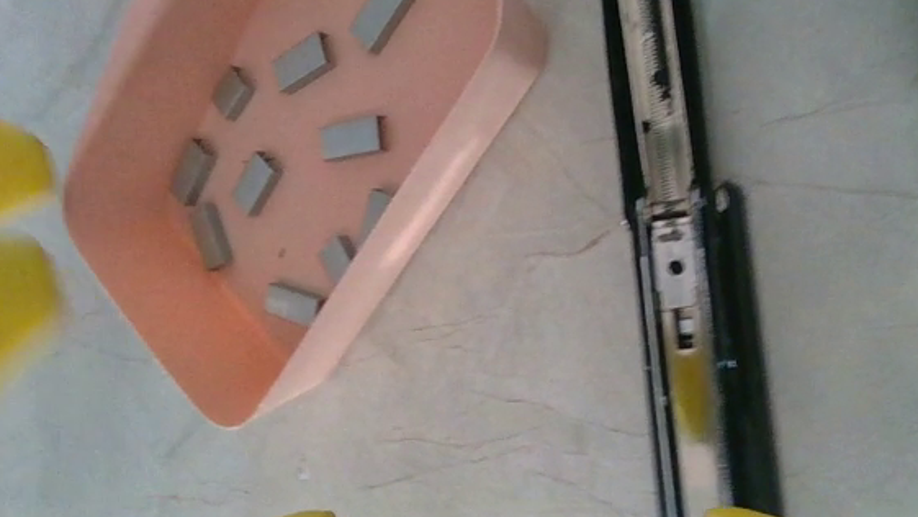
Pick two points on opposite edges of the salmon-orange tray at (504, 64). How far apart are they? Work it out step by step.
True size ≈ 13.5 cm
Opposite edges: (122, 24), (426, 234)
Size in pixels = √((426 − 122)² + (234 − 24)²) = 369 px
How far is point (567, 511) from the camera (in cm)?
21.7
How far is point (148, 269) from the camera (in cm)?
26.6
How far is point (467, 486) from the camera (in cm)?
23.4
